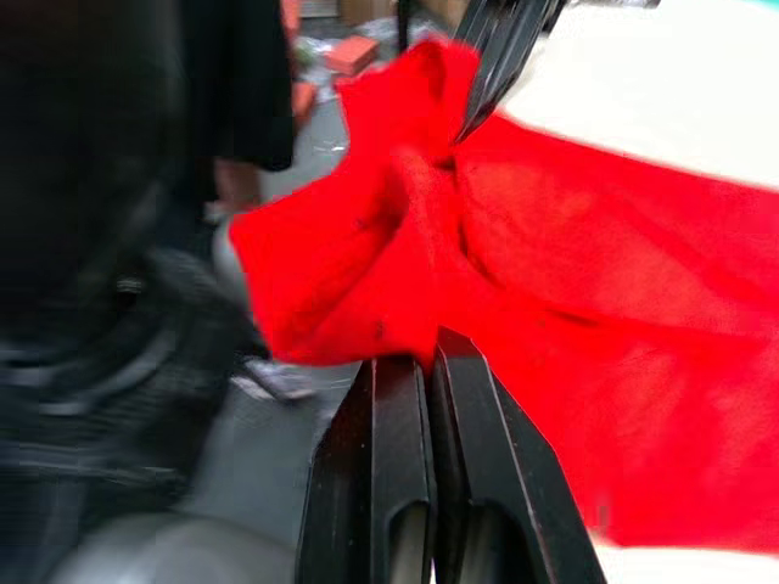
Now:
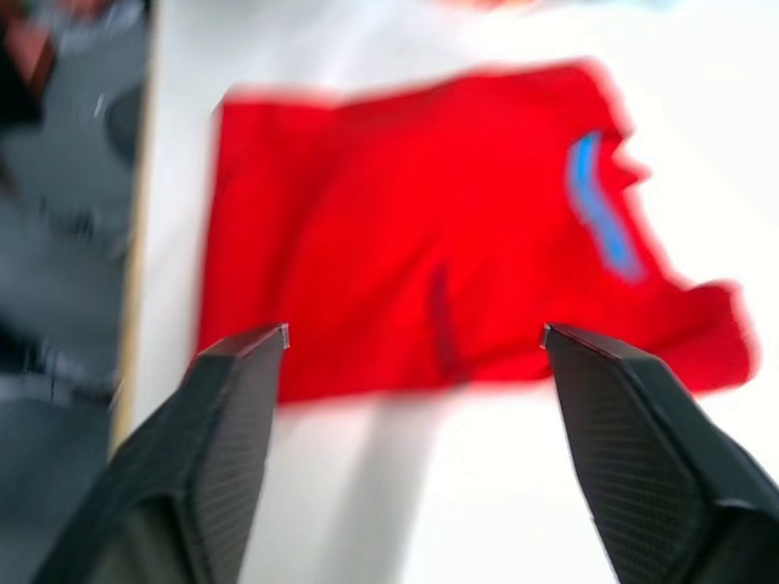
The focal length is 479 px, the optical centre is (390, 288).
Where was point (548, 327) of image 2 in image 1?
on the gripper
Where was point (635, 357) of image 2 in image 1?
on the gripper
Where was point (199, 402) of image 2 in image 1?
on the gripper
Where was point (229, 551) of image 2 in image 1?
on the gripper
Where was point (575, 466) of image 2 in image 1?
on the gripper
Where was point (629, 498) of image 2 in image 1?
on the gripper
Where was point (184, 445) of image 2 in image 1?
on the gripper
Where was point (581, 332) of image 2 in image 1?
on the gripper
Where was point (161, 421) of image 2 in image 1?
on the gripper
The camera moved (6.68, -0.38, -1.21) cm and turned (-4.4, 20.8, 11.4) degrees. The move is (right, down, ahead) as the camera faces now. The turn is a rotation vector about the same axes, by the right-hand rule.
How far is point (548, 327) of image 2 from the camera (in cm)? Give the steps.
In image 1: it moves with the camera, so can't triangulate
Depth ≈ 10.3 cm
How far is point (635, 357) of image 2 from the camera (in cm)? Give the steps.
In image 1: it moves with the camera, so can't triangulate
Depth ≈ 7.5 cm
